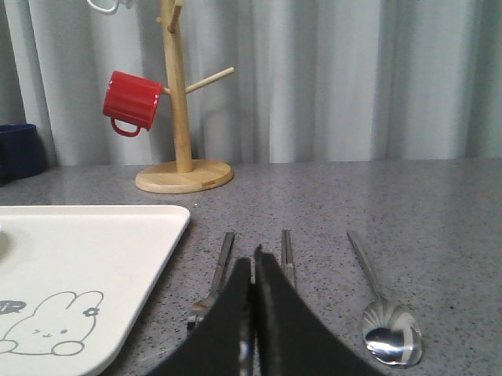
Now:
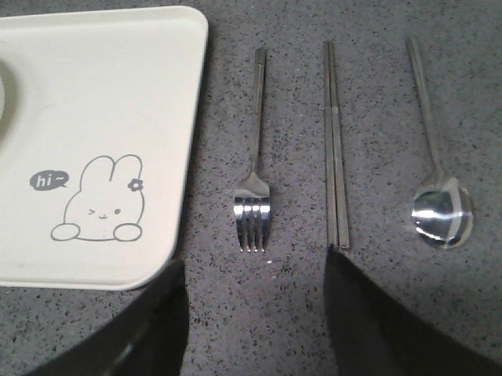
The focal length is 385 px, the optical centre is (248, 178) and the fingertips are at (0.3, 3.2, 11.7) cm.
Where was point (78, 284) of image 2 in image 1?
out of view
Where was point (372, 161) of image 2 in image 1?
[324, 301]
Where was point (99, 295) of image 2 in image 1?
out of view
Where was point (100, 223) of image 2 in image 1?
[42, 340]
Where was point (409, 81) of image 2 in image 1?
[351, 254]
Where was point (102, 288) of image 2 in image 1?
out of view
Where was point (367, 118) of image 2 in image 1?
[318, 274]
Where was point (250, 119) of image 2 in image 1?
[214, 271]
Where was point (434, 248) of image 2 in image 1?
[389, 367]
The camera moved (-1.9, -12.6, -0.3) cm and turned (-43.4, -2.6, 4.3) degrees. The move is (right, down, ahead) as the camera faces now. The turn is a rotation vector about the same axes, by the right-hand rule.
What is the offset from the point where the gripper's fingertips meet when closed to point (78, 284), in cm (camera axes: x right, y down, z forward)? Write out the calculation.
In image 1: out of view, so can't triangulate
Depth: about 24.8 cm
Right of the camera: about -10.8 cm
Down from the camera: about 6.7 cm
Offset = (right, down, depth) - fingertips = (-10.8, 6.7, 24.8) - (0.3, 3.2, 11.7) = (-11.1, 3.5, 13.1) cm
Between the fingers? no
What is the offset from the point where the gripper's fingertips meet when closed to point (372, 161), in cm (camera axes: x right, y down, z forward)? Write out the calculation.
In image 1: (324, 301)
Lens distortion: small
Corrected for the turn = (324, 301) rotated by (43.4, 2.6, -4.3) degrees = (346, -15)
Shift in y = -15 - 161 = -176 px
Pixels from centre = -15 - 178 = -193 px
Depth = (focal length * move down - pixels from centre * move ahead) / shift = (385 * (-12.6) - (-193) * (-0.3)) / (-176) = (-4851 - 57.9) / (-176) = -4908.9 / (-176) = 27.9 cm
Right of the camera = (x - centre x) * depth / focal length = (372 - 248) * 27.9 / 385 = 9.0 cm
Down from the camera = (y - centre y) * depth / focal length = (161 - 178) * 27.9 / 385 = -1.2 cm
Offset = (right, down, depth) - fingertips = (9.0, -1.2, 27.9) - (0.3, 3.2, 11.7) = (8.7, -4.4, 16.2) cm
Between the fingers? no
